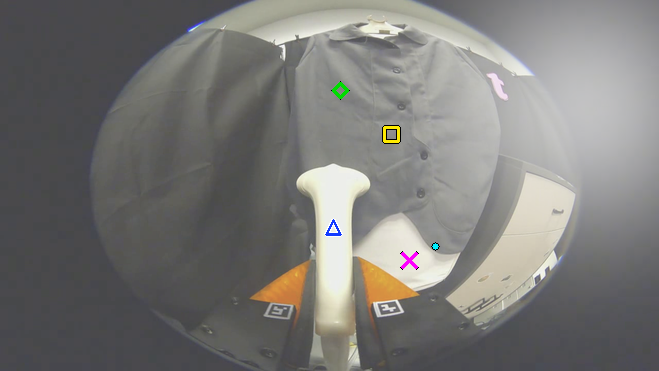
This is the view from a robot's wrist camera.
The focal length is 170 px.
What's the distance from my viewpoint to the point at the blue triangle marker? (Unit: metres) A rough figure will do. 0.15
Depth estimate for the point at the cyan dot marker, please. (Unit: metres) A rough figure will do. 0.28
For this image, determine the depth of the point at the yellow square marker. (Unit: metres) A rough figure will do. 0.28
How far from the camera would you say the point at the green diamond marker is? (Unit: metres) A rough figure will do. 0.28
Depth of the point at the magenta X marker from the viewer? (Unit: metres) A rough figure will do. 0.30
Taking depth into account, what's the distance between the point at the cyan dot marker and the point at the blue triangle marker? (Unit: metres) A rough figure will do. 0.26
